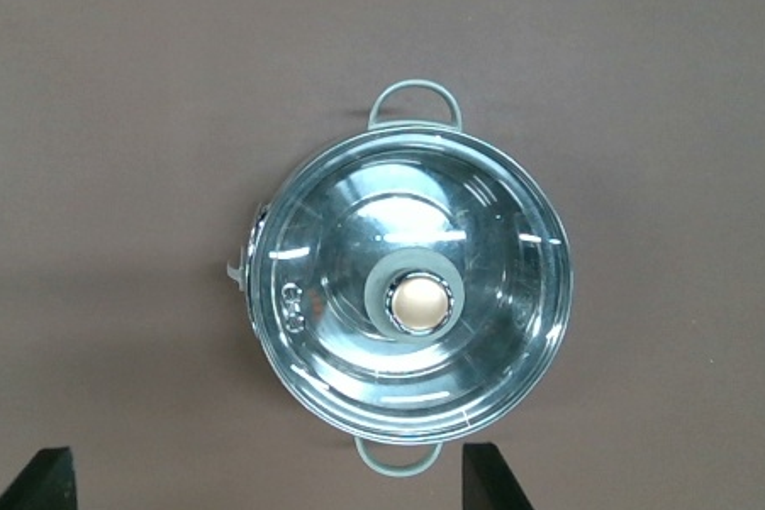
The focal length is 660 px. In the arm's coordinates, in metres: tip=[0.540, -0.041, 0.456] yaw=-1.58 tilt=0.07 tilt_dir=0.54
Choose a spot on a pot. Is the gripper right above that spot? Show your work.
Pot: pixel (411, 292)
Spot straight below the gripper: (312, 262)
Error right in the picture ~ 0.069 m
Error up in the picture ~ -0.007 m
Picture right, in the arm's axes = (cos(yaw), sin(yaw)) = (cos(-1.58), sin(-1.58)) = (-0.009, -1.000)
Picture up, in the arm's axes = (-sin(yaw), cos(yaw)) = (1.000, -0.009)
Move = error right * picture right + error up * picture up = 0.069 * (-0.009, -1.000) + (-0.007) * (1.000, -0.009) = (-0.008, -0.069) m
Goal = tip + move = (0.540, -0.041) + (-0.008, -0.069) = (0.532, -0.110) m
Distance to move = sqrt((-0.008)**2 + (-0.069)**2) = 0.069 m
Lined up (within 0.02 m)? 0.069 >= 0.02, so no
